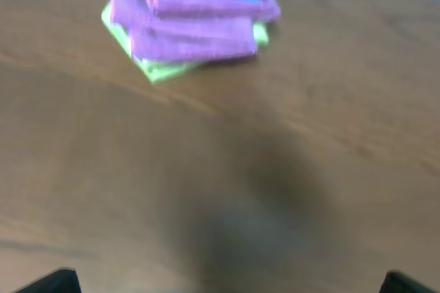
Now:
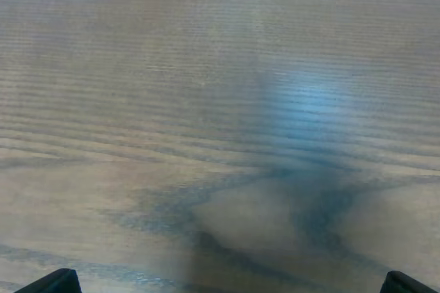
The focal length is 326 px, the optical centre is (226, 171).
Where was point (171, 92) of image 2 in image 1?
[171, 212]
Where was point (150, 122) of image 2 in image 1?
[151, 234]
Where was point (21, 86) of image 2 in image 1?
[55, 180]
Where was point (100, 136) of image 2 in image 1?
[111, 238]
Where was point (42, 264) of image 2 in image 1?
out of view
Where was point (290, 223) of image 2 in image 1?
out of view
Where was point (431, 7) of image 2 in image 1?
[371, 180]
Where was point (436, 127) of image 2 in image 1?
[352, 279]
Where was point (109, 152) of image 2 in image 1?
[116, 253]
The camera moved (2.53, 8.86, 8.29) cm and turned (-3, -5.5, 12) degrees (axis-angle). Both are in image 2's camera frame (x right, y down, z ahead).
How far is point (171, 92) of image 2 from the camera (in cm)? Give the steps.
Same point in image 1: (171, 212)
Lens distortion: small
Corrected for the turn = (171, 212) rotated by (3, 5.5, -12) degrees = (211, 202)
Parallax in y = 202 - 92 = 110 px
Pixels from centre = 202 - 171 = 31 px
Depth = (focal length * move down - pixels from centre * move ahead) / parallax = (326 * 8.86 - 31 * 8.29) / 110 = (2888.36 - 256.99) / 110 = 2631.37 / 110 = 23.9 cm
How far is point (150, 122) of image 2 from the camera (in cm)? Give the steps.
Same point in image 1: (151, 234)
Lens distortion: small
Corrected for the turn = (151, 234) rotated by (3, 5.5, -12) degrees = (196, 226)
Parallax in y = 226 - 122 = 104 px
Pixels from centre = 226 - 171 = 55 px
Depth = (focal length * move down - pixels from centre * move ahead) / parallax = (326 * 8.86 - 55 * 8.29) / 104 = (2888.36 - 455.95) / 104 = 2432.41 / 104 = 23.4 cm
